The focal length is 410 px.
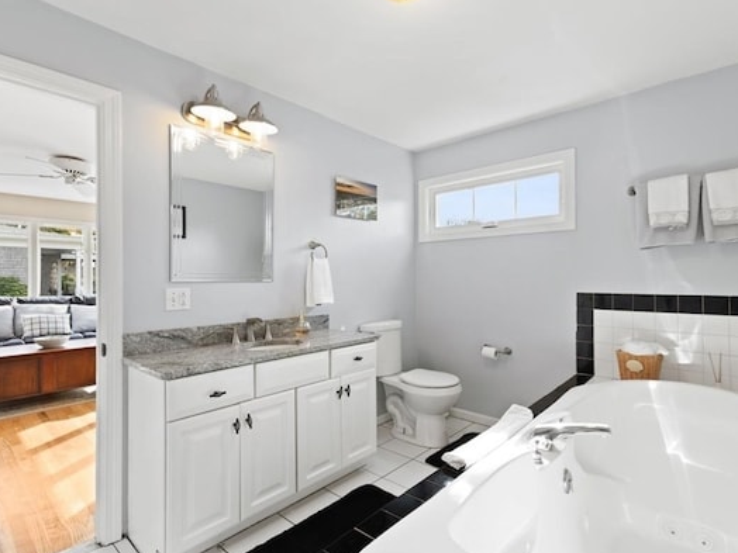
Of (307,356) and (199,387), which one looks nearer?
(199,387)

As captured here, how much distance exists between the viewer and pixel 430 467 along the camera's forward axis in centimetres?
251

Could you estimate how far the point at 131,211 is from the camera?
192cm

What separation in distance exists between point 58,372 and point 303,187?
10.6 ft

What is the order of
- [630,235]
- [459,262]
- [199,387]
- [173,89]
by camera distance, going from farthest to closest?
1. [459,262]
2. [630,235]
3. [173,89]
4. [199,387]

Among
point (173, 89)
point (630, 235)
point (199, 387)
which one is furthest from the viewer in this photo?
point (630, 235)

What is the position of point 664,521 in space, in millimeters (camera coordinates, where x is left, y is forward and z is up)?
(-1270, 1722, -1053)

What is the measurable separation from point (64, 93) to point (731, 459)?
3.28 m

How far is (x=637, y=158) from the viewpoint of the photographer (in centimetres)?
245

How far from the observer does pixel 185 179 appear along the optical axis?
2128 millimetres

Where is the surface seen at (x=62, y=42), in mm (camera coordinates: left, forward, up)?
(1287, 1730, 984)

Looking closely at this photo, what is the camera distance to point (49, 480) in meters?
2.42

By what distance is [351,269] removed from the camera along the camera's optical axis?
3.01 metres

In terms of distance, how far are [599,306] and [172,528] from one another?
8.49ft

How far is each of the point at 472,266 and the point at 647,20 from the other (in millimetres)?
1814

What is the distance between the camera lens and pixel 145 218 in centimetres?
198

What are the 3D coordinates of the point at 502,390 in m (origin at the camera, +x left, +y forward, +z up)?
(-1.00, 3.02, -0.85)

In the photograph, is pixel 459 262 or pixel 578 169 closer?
pixel 578 169

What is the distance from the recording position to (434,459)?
8.59 feet

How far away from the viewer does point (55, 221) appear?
19.5ft

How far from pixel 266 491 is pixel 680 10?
2.82 m

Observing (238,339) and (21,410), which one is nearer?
(238,339)

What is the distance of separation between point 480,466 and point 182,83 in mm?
2235
